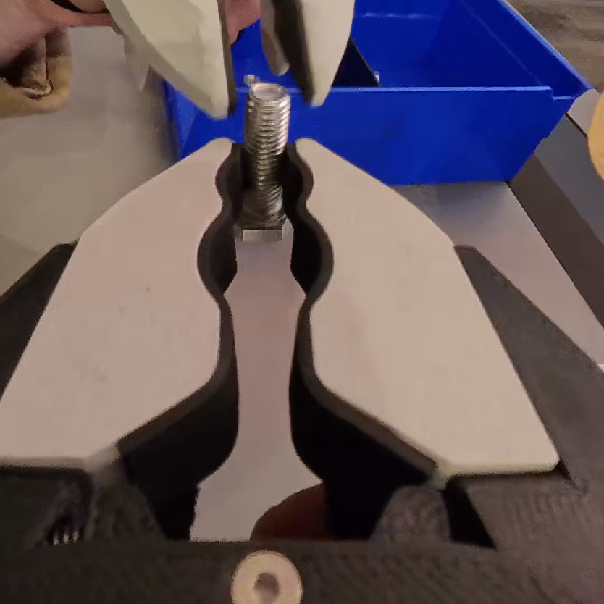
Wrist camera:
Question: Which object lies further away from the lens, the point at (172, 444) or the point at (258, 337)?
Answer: point at (258, 337)

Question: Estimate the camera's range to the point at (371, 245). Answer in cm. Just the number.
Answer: 9.6

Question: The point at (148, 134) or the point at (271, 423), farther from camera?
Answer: point at (148, 134)

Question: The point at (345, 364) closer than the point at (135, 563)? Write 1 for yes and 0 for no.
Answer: 0

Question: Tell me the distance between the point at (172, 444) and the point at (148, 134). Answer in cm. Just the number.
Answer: 42.2

